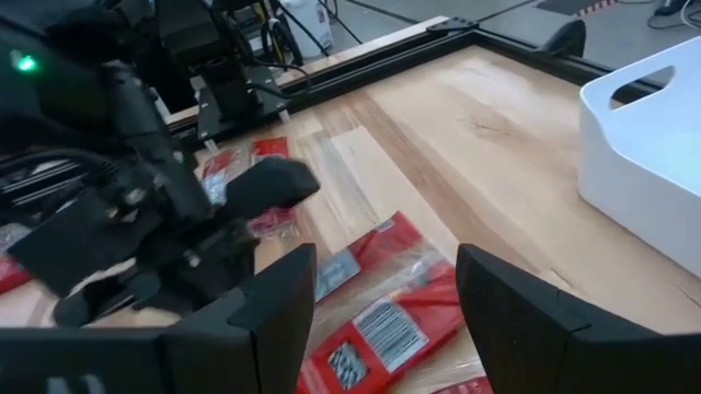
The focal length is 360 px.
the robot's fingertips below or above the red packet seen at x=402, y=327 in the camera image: above
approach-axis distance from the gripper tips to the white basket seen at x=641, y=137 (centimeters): 18
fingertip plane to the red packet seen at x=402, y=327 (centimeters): 8
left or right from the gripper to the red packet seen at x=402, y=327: right
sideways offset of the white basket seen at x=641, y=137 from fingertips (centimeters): 21 to the right
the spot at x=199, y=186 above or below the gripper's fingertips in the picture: above
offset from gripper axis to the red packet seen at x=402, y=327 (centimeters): 2 to the right / 10 down
